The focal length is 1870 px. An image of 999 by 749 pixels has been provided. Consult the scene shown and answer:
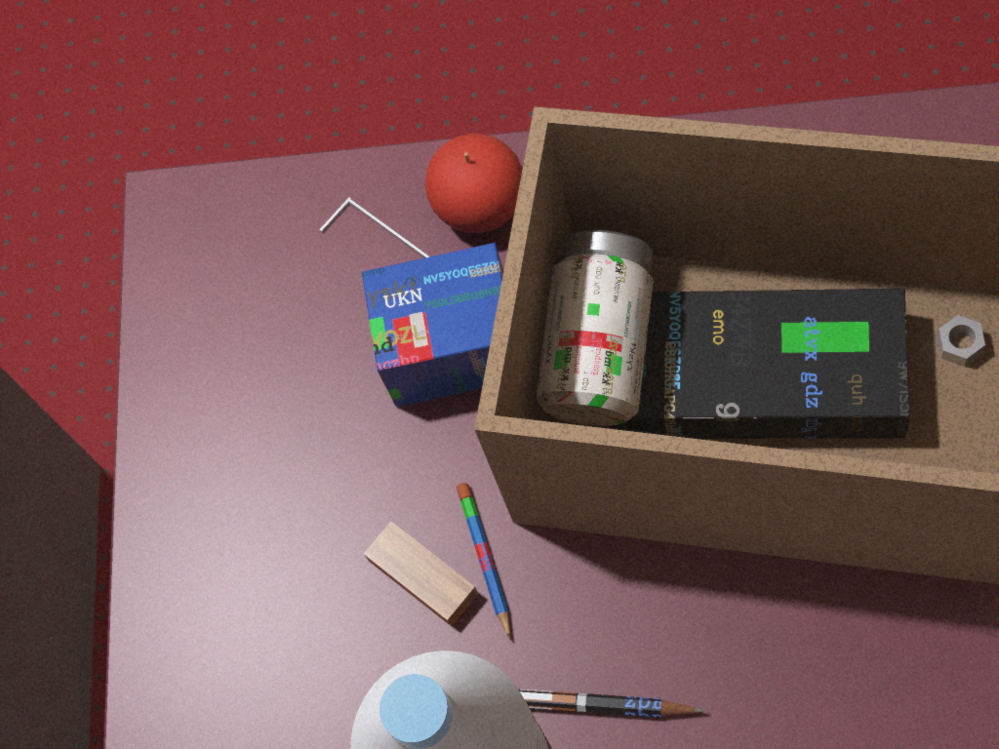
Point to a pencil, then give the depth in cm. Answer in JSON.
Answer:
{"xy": [604, 703], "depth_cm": 110.9}

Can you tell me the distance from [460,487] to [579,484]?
12.4 cm

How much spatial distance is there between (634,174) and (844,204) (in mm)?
125

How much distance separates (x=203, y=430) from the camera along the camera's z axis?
48.03 inches

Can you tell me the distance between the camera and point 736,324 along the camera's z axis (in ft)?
3.79

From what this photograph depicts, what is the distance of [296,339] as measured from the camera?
1.24 m

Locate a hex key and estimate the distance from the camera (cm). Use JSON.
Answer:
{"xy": [376, 220], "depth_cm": 125.7}

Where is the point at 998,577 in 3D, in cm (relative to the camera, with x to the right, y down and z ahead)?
(29.4, 12.0, 110.3)

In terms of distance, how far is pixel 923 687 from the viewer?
109.9 centimetres

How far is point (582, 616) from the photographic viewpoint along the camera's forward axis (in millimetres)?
1141

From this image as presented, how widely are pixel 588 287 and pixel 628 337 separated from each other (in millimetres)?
38

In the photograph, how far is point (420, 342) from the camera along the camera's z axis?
1152mm

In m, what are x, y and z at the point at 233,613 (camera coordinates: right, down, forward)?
(-0.166, 0.150, 1.171)

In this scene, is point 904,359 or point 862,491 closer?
point 862,491

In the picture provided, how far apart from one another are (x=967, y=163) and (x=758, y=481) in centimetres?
21.3

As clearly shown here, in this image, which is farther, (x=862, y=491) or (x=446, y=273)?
(x=446, y=273)

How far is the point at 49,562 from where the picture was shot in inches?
67.57

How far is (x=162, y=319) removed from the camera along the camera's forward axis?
125.4 cm
